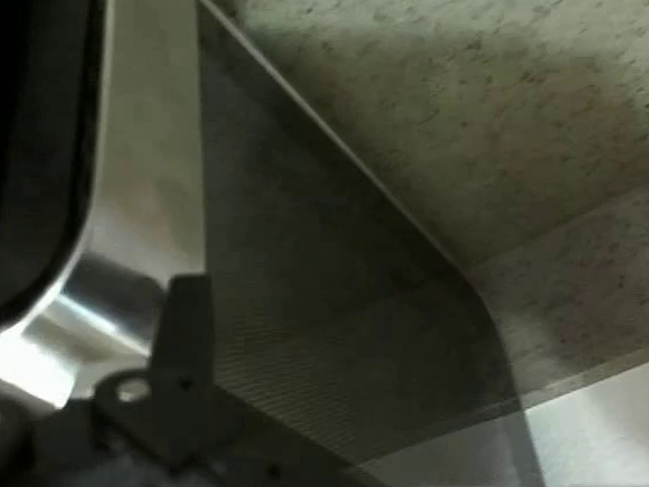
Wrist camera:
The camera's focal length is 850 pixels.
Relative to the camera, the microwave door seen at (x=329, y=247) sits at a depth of 443 mm.
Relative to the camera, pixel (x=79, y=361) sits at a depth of 166 mm.
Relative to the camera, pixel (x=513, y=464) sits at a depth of 462 mm.
